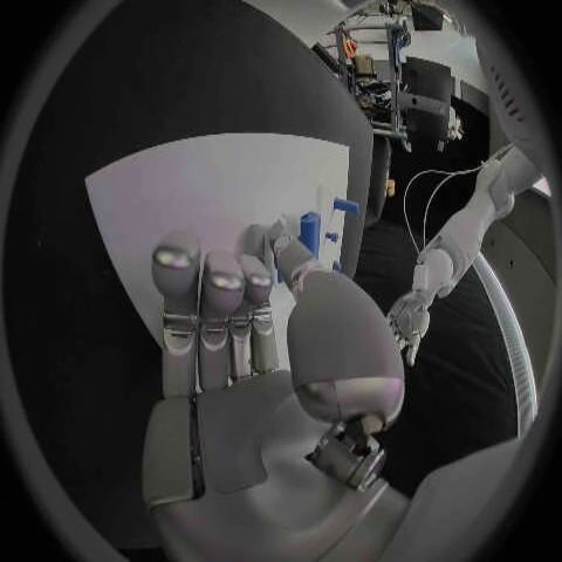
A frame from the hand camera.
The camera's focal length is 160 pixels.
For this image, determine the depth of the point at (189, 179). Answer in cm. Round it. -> Along the camera's viewing axis, the point at (189, 179) is 8 cm out.
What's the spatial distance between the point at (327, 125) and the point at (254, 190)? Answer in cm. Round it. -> Between the point at (327, 125) and the point at (254, 190), the distance is 17 cm.
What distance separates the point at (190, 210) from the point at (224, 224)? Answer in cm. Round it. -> The direct distance between the point at (190, 210) and the point at (224, 224) works out to 3 cm.
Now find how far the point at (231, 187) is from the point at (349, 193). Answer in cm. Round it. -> The point at (349, 193) and the point at (231, 187) sit about 34 cm from each other.
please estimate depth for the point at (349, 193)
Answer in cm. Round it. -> Relative to the camera, the point at (349, 193) sits at a depth of 35 cm.
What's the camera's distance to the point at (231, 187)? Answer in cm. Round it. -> The camera sees the point at (231, 187) at a depth of 11 cm.
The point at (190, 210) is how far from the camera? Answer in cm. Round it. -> The point at (190, 210) lies at roughly 9 cm from the camera.
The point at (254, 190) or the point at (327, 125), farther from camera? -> Of the point at (254, 190) and the point at (327, 125), the one sitting further away is the point at (327, 125).
